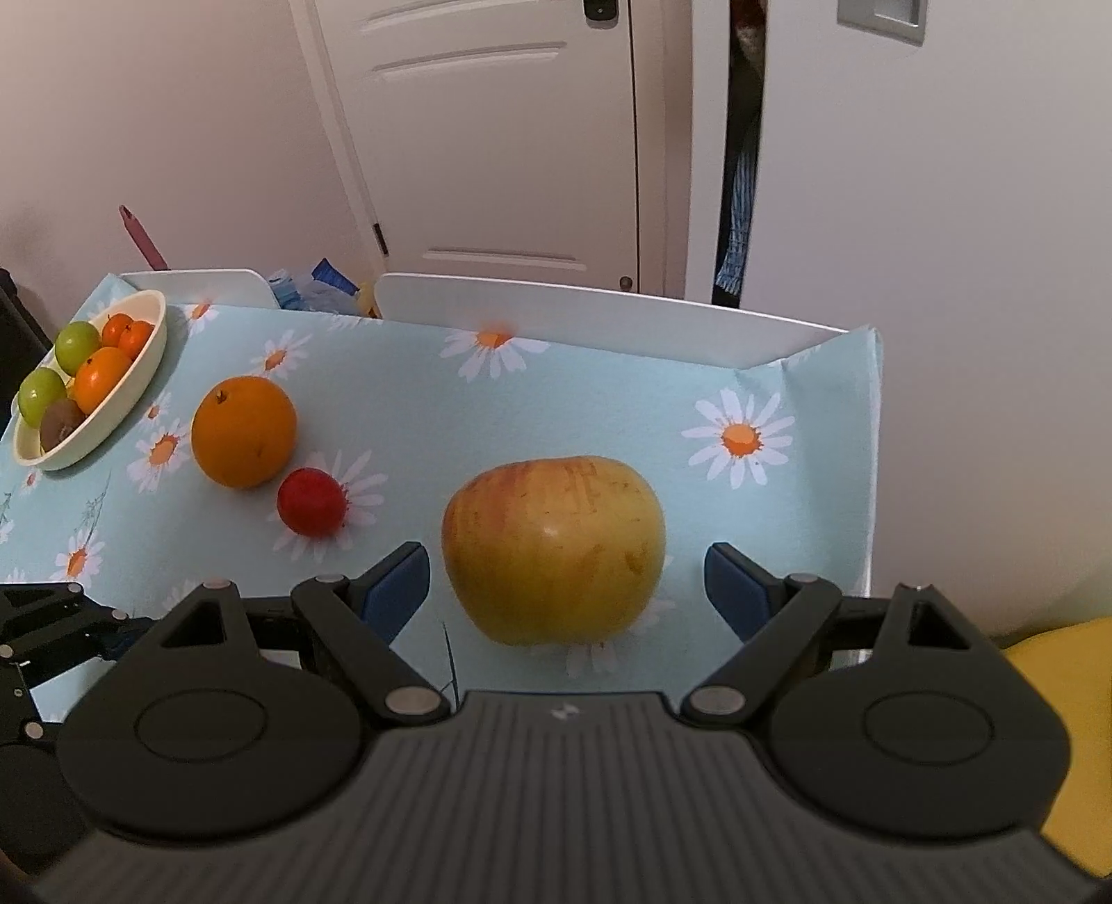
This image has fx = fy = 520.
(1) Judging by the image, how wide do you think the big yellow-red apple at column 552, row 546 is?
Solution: Approx. 67 mm.
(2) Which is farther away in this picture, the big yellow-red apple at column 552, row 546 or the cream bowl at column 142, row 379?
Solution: The cream bowl.
